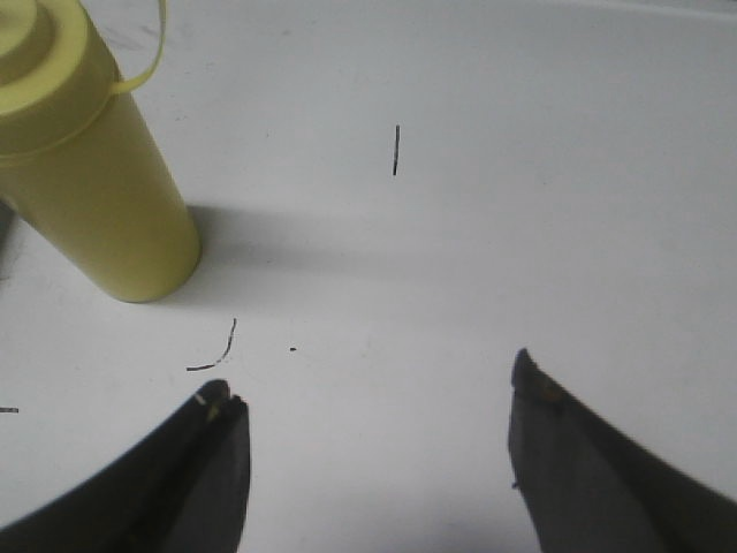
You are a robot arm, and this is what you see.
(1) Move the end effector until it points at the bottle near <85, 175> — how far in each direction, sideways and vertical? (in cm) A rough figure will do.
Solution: The move is 11 cm to the left and 3 cm up.
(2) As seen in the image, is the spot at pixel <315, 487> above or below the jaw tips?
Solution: In the image, the spot at pixel <315, 487> is below the jaw tips.
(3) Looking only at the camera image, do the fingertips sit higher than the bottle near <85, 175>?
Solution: No.
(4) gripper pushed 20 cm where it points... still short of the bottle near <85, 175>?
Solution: no
